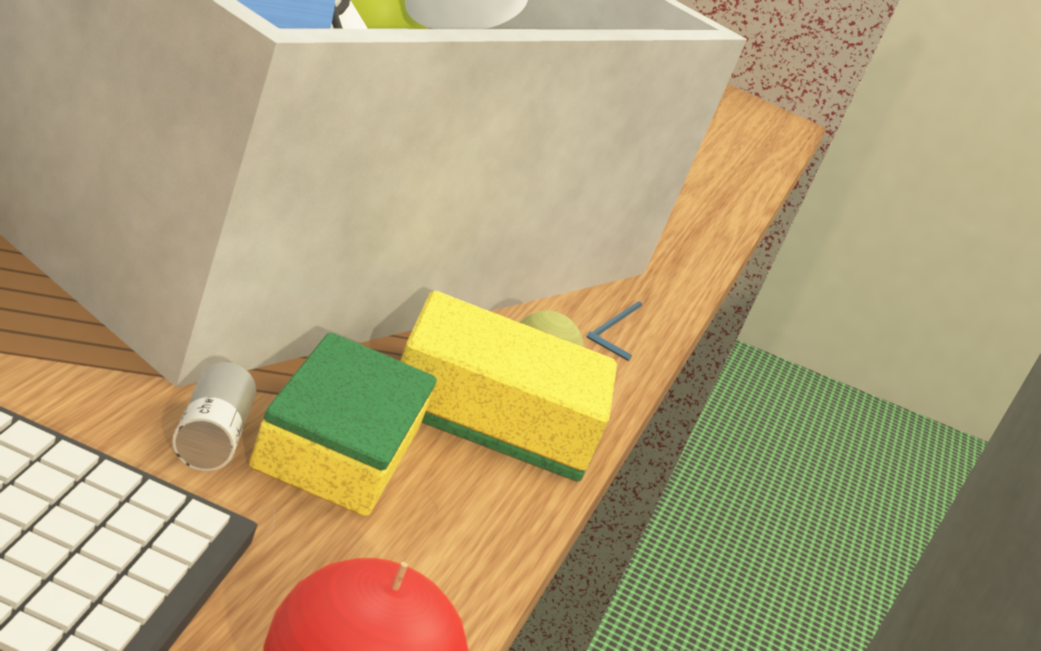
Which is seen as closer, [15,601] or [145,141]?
[15,601]

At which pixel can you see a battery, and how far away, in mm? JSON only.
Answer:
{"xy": [215, 417], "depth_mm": 611}

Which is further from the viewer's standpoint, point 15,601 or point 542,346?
point 542,346

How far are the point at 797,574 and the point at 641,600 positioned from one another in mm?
379

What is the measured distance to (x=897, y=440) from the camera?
322.7cm

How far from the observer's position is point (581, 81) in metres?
0.79

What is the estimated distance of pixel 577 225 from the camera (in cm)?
87.3

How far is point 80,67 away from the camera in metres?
0.67

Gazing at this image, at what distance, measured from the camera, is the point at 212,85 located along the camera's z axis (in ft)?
2.04

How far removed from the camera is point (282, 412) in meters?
0.62

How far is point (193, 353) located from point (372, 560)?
0.20 m

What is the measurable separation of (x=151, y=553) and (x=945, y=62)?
2812mm

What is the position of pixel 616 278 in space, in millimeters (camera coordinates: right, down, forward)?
(63, -30, 954)

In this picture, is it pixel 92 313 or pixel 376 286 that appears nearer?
pixel 92 313

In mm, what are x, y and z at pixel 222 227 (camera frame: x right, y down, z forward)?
(-128, -42, 632)

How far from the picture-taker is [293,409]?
626 millimetres

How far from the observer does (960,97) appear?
10.167 feet

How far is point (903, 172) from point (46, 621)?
9.512ft
